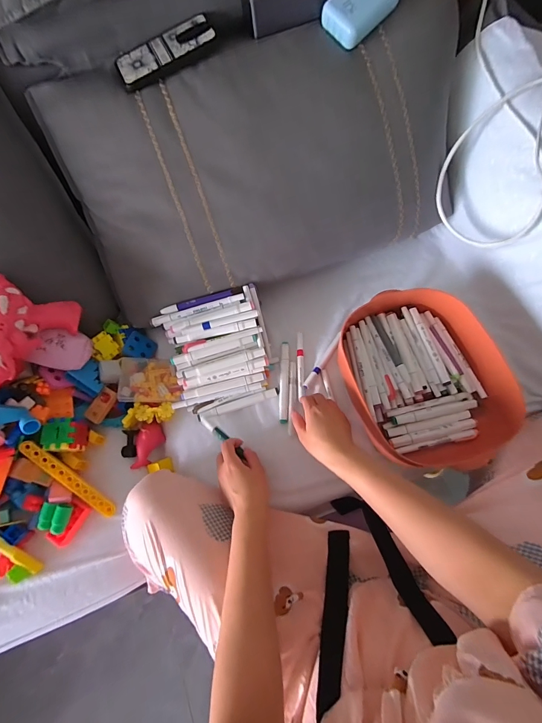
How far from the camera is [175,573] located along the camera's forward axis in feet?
1.52

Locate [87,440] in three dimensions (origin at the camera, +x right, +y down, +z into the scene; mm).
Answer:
(-308, 133, 572)

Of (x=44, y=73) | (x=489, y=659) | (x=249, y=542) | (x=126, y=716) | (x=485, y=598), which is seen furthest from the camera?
(x=126, y=716)

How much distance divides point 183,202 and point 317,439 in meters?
0.42

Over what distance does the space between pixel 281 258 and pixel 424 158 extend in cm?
30.9

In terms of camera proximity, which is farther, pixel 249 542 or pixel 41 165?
pixel 41 165

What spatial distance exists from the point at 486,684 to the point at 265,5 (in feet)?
2.68

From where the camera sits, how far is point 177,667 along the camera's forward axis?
804 mm

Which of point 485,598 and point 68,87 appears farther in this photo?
point 68,87

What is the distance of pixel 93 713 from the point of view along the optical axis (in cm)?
85.6

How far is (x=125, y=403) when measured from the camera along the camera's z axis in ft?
1.96

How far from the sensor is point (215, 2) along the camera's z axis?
507mm

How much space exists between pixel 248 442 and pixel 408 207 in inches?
19.67

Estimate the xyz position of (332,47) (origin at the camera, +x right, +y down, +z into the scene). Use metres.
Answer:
(0.094, -0.483, 0.524)

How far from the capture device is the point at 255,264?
22.99 inches

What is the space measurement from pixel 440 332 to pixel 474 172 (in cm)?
29.3

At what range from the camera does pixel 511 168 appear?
0.56 m

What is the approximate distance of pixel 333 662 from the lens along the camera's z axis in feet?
1.32

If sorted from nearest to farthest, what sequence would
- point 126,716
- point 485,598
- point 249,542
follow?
point 485,598
point 249,542
point 126,716

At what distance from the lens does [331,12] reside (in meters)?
0.51

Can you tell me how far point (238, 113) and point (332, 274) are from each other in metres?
0.29

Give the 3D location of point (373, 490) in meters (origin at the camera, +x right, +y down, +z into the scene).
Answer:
(0.129, 0.162, 0.427)

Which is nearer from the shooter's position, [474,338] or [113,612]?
[474,338]
